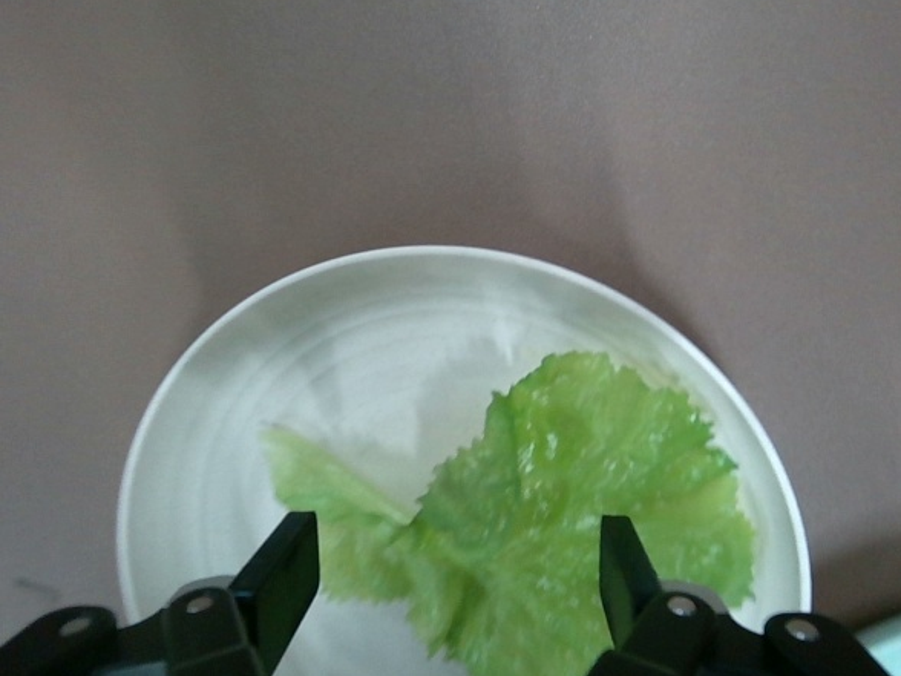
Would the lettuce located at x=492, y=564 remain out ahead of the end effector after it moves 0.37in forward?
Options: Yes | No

Yes

